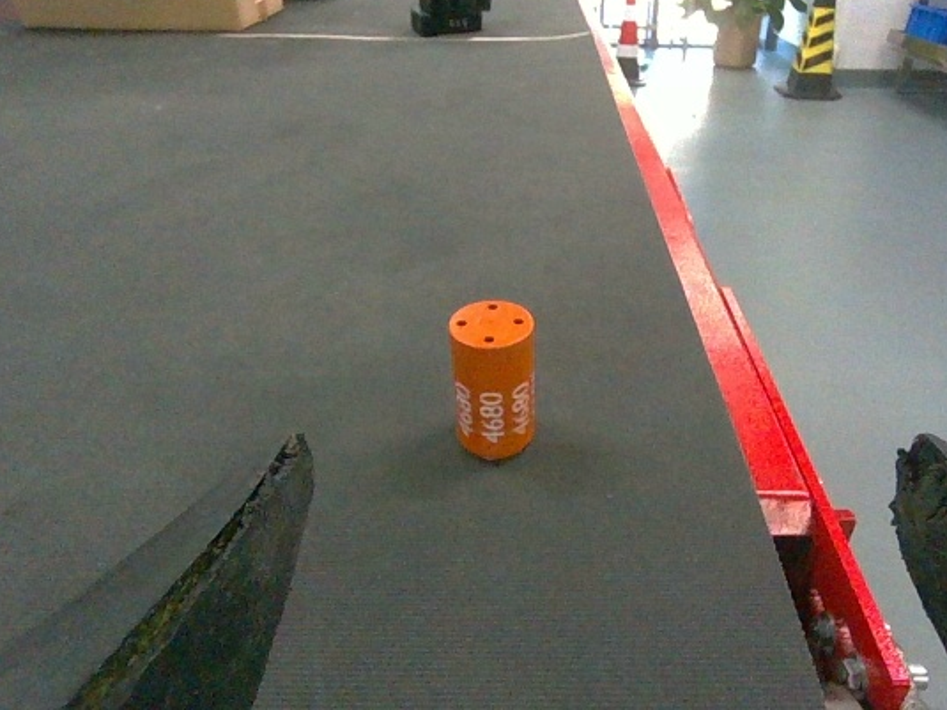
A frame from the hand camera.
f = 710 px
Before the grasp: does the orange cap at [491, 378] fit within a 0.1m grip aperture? Yes.
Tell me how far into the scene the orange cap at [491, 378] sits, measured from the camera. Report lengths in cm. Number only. 36.1
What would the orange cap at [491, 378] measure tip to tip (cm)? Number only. 8.9
